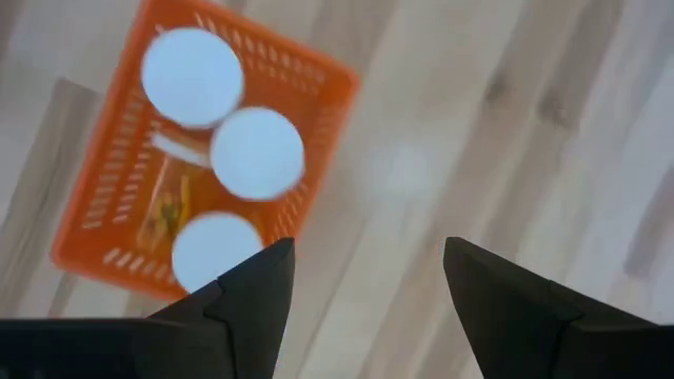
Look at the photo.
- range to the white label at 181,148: 9 inches.
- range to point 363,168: 10 inches.
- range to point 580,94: 10 inches.
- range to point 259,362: 3 inches.
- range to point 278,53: 8 inches.
